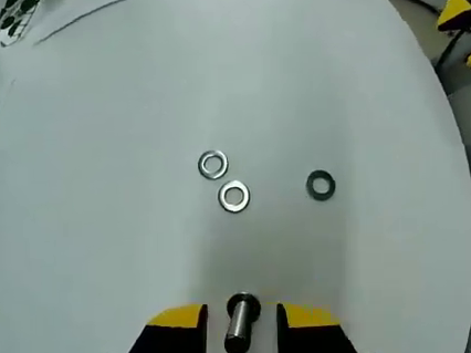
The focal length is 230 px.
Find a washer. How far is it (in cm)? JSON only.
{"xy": [232, 208], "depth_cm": 14.4}
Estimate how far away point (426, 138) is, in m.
0.140
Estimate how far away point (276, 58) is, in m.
0.161
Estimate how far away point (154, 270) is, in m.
0.141
